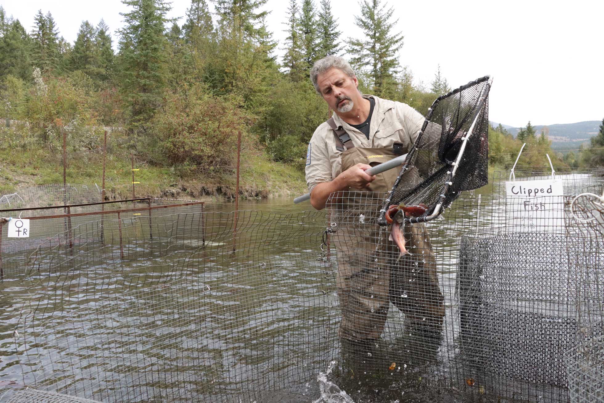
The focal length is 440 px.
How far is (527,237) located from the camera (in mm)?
2873

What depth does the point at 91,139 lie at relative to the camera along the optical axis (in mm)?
24172

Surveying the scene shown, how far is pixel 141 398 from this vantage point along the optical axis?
10.8 feet

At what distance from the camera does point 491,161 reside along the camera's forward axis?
41469 millimetres

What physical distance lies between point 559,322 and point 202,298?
4058 mm

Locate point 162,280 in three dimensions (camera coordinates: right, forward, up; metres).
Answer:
(-2.07, 6.62, -1.17)

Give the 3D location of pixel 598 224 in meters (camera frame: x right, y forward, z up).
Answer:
(1.42, 2.13, -0.11)

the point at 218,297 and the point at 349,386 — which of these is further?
the point at 218,297

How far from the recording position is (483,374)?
3.10 meters

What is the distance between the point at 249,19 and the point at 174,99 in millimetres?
15401

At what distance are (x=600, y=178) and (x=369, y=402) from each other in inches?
232

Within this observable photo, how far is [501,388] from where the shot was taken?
3066mm

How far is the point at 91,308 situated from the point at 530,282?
182 inches

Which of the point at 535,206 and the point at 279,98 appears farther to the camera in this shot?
the point at 279,98

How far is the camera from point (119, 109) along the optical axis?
3222 cm

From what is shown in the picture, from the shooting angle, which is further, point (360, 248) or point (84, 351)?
point (84, 351)

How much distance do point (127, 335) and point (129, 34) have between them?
110 feet

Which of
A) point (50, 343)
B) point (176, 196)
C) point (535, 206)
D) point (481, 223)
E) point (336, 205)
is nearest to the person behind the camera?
point (535, 206)

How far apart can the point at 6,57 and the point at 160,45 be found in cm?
1778

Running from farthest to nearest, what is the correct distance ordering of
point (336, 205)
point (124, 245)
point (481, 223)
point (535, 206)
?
point (124, 245) → point (481, 223) → point (336, 205) → point (535, 206)

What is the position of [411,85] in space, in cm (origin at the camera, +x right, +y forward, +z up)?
(1248, 5069, 1317)

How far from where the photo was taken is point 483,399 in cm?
307

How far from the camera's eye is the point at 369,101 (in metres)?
3.63
